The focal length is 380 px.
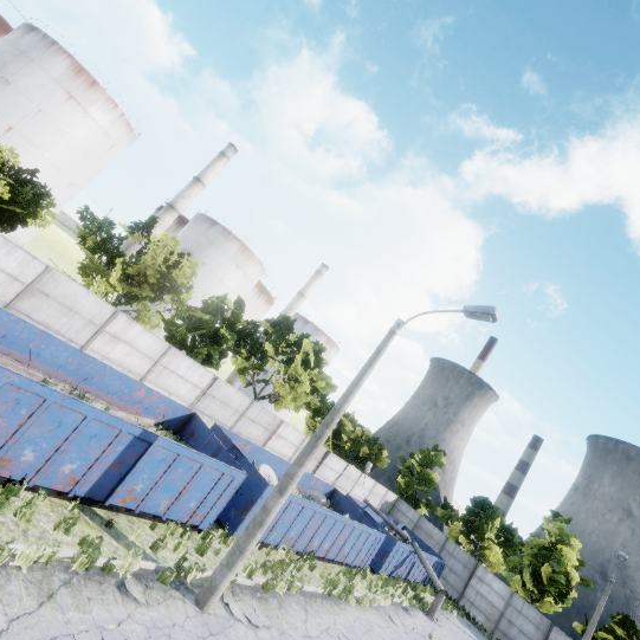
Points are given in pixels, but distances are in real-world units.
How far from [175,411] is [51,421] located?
705 cm

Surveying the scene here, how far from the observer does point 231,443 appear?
1607 centimetres

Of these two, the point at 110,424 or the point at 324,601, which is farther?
the point at 324,601

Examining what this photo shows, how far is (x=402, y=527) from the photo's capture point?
34149 mm

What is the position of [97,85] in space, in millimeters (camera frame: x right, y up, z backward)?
(-21397, 22598, -35604)

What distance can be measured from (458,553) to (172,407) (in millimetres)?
30274

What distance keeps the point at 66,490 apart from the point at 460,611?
31.7 metres

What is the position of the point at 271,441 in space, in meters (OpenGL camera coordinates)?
(-3.00, -7.47, -23.88)

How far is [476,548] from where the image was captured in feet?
121

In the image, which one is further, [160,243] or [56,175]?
[56,175]

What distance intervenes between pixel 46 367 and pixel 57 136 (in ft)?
111

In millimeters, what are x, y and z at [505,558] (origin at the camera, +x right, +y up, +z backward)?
(16501, -21118, -34518)

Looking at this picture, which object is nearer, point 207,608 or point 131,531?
point 207,608

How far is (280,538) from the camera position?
51.7 feet

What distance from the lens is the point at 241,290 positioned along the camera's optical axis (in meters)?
54.3

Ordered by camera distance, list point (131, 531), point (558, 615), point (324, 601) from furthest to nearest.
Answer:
1. point (558, 615)
2. point (324, 601)
3. point (131, 531)

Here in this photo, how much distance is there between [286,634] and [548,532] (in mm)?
32452

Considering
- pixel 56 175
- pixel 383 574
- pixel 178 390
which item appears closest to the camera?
pixel 178 390

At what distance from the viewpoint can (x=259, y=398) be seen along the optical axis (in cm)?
2833

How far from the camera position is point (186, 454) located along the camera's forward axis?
1132 cm

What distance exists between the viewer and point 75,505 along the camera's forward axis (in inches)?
374

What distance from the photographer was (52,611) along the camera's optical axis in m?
6.86

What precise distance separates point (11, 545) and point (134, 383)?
283 inches
